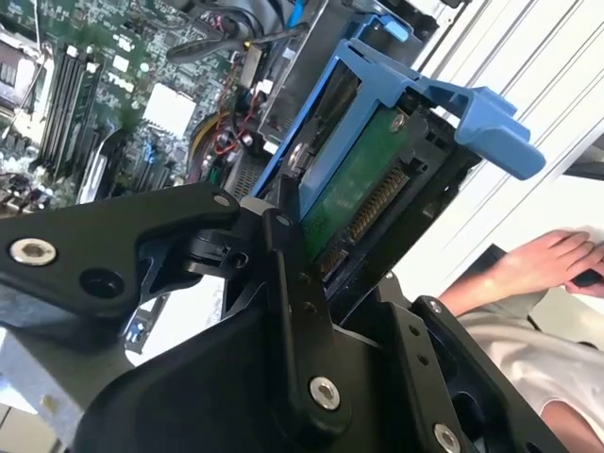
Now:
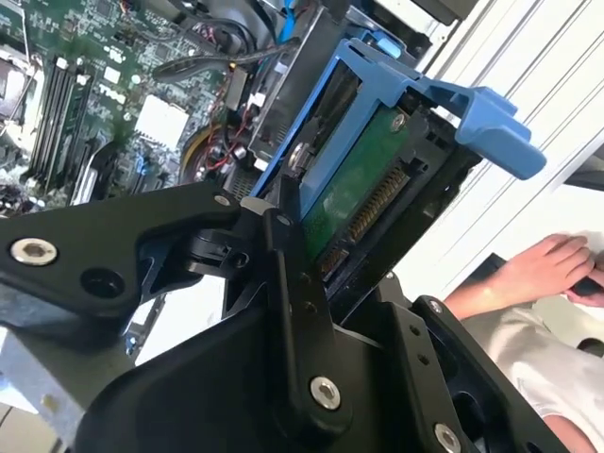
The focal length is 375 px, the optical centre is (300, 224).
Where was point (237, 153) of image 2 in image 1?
[244, 139]
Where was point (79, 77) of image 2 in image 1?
[89, 65]
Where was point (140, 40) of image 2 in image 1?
[149, 28]
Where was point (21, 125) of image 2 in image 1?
[30, 113]
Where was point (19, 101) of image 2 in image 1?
[29, 89]
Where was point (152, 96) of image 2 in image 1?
[160, 85]
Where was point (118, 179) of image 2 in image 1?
[125, 168]
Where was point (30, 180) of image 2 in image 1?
[39, 169]
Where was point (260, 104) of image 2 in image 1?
[268, 91]
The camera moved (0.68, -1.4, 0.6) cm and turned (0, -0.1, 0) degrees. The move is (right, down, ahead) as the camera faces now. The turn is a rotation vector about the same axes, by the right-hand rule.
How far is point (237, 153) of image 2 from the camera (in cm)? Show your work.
Same point in image 1: (244, 139)
Lens distortion: small
With the camera's turn undone = (244, 139) rotated by (0, 0.1, 0) degrees = (245, 139)
Disparity in y = 139 − 153 = -14 px
Pixels from centre = 139 − 224 = -85 px
Depth = (focal length × move down − pixels from centre × move ahead) / disparity = (375 × (-1.4) − (-85) × 0.6) / (-14) = (-525 − (-51)) / (-14) = -474 / (-14) = 33.9 cm
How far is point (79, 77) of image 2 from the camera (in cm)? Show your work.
Same point in image 1: (89, 65)
Lens distortion: small
With the camera's turn undone = (89, 65) rotated by (0, 0.1, 0) degrees = (90, 65)
Disparity in y = 65 − 77 = -12 px
Pixels from centre = 65 − 224 = -159 px
Depth = (focal length × move down − pixels from centre × move ahead) / disparity = (375 × (-1.4) − (-159) × 0.6) / (-12) = (-525 − (-95.4)) / (-12) = -429.6 / (-12) = 35.8 cm
